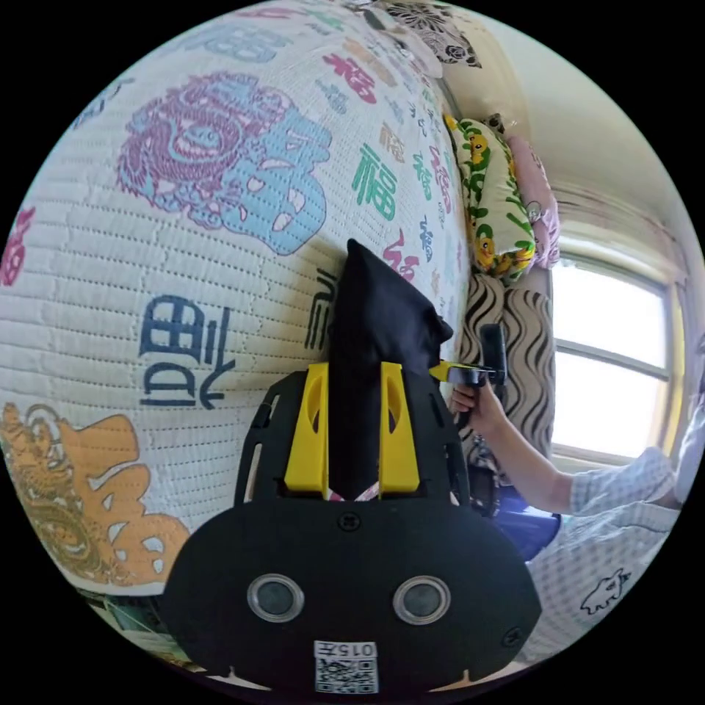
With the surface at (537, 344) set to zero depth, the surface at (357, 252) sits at -0.727m.
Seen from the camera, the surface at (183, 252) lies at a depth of 0.091m.
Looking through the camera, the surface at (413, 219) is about 0.323m away.
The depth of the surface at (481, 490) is 0.731m.
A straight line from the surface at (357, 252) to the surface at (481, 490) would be 1.059m long.
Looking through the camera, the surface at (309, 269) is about 0.173m away.
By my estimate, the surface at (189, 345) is 0.109m from the camera.
